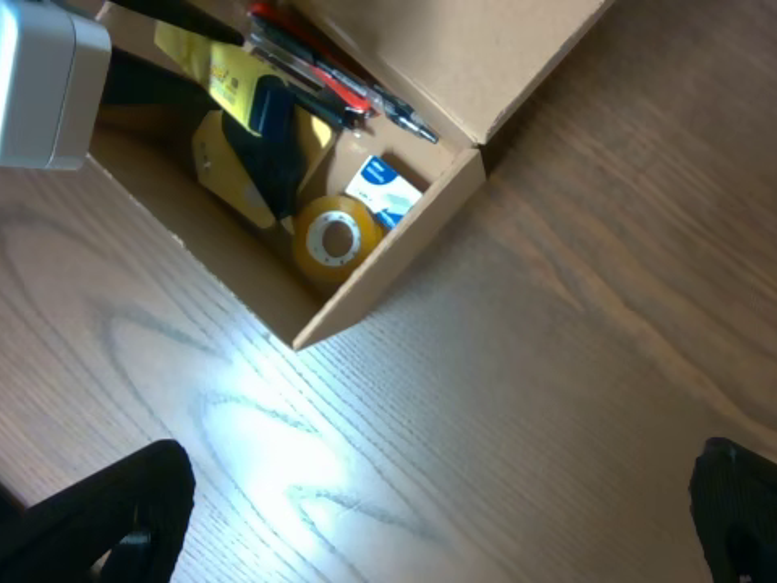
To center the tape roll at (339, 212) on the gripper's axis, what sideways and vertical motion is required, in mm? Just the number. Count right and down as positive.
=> -61, 23
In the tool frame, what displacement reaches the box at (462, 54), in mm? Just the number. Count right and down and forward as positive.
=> 11, -69, 187
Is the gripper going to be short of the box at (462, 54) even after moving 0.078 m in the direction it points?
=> Yep.
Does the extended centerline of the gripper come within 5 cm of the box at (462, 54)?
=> Nope.
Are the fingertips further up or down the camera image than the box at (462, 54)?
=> Down.
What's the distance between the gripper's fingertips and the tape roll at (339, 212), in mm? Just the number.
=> 257
